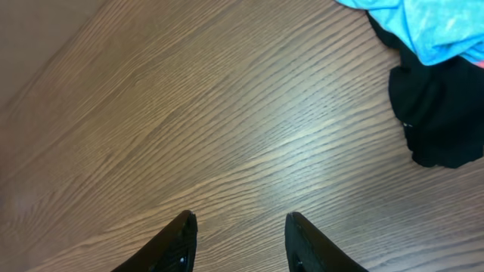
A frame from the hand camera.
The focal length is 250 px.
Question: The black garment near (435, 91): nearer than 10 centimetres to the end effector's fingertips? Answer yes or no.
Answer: No

